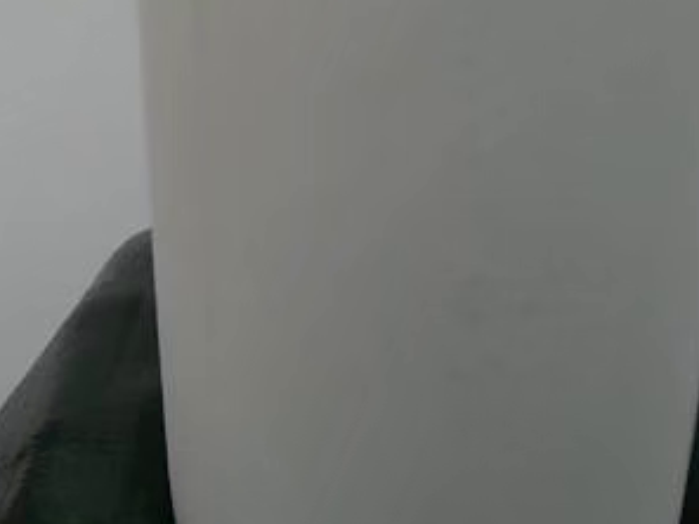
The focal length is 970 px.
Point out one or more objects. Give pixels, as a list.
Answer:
- thick white tube [445,230]

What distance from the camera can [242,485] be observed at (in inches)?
2.30

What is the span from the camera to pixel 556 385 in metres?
0.057

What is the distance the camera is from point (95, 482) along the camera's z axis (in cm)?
5.7

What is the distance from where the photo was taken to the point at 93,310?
72 mm

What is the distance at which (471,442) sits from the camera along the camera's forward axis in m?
0.056

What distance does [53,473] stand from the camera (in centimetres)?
5.7

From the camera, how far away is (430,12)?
0.058 m
